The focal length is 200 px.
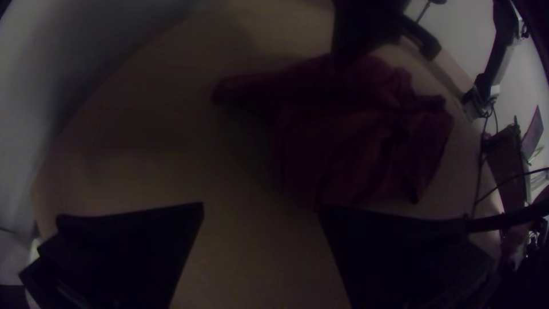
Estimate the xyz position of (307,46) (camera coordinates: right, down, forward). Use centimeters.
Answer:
(8.6, -20.5, 31.5)

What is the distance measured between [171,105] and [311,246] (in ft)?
0.898

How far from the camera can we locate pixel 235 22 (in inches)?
13.23

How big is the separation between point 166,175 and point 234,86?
15.2cm

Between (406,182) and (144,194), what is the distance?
14.09 inches

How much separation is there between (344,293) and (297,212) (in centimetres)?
13.0

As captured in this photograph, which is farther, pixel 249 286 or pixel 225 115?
pixel 225 115

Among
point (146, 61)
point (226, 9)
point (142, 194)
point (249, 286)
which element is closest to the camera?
point (249, 286)

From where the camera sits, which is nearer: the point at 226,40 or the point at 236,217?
the point at 236,217

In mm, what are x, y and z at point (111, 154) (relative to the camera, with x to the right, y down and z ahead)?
(-229, -5, 241)

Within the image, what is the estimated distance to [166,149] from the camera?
0.805 ft

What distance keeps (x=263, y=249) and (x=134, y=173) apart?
0.653 ft

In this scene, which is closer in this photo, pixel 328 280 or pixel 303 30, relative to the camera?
pixel 328 280

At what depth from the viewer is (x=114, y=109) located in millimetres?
266

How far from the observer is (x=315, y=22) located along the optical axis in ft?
1.135

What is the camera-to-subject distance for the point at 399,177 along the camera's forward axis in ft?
0.728

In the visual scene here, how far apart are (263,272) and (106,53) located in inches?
21.39

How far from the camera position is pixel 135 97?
273mm

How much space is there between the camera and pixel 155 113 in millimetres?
263

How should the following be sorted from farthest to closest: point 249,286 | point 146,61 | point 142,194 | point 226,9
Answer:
1. point 226,9
2. point 146,61
3. point 142,194
4. point 249,286

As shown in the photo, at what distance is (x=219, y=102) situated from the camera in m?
0.269

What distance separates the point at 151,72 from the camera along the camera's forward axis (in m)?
0.290

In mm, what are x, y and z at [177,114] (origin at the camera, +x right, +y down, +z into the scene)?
(-120, -64, 262)
